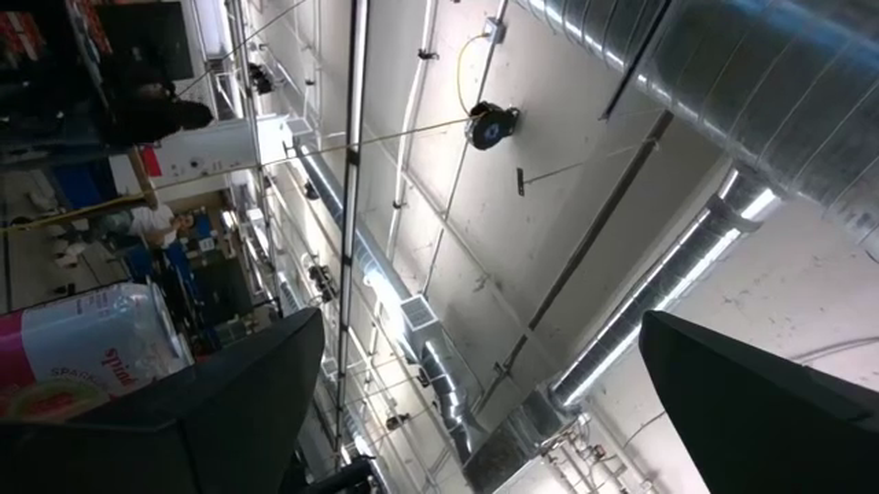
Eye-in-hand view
1. Along the tool's up/down axis, how far is the pink-labelled can near (84, 357) from the gripper's pointing line?
Down by 65 mm.
2. Along the approach direction, how far must the gripper still advance to reach the pink-labelled can near (84, 357)?
84 mm.
3. side-to-side offset of the pink-labelled can near (84, 357) from fingertips
Left by 183 mm.
